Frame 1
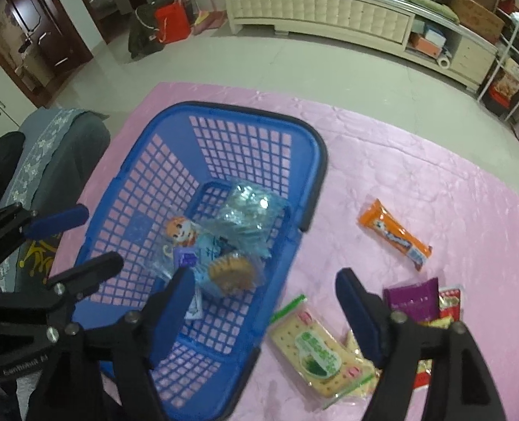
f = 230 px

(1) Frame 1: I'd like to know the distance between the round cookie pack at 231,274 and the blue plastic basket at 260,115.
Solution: 0.148 metres
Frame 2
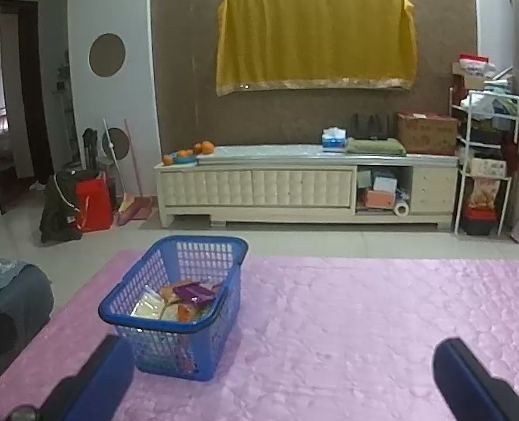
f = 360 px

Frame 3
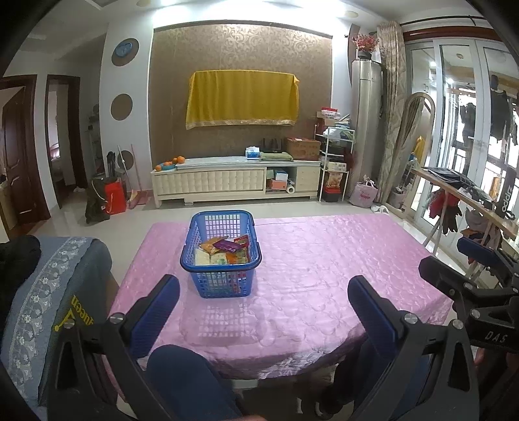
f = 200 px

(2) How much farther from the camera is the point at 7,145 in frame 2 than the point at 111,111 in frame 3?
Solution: 2.171 metres
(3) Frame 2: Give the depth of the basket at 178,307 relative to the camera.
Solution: 0.559 metres
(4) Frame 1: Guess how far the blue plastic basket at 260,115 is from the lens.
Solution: 0.188 metres
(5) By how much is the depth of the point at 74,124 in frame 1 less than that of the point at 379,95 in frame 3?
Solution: 1.134 metres
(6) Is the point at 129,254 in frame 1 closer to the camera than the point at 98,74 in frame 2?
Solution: yes
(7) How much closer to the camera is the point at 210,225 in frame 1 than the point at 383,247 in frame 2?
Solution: 1.492 metres
